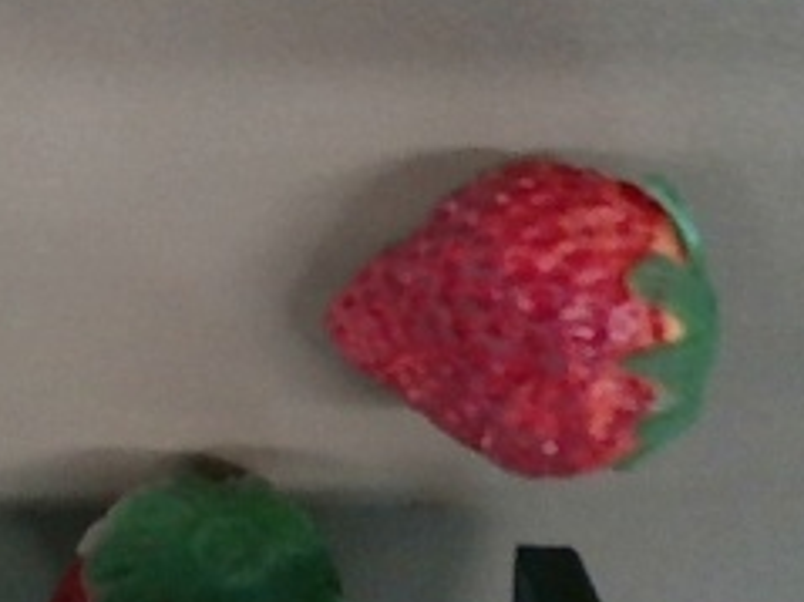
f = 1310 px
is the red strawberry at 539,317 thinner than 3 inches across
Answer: Yes.
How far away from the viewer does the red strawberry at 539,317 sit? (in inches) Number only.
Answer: 4.8
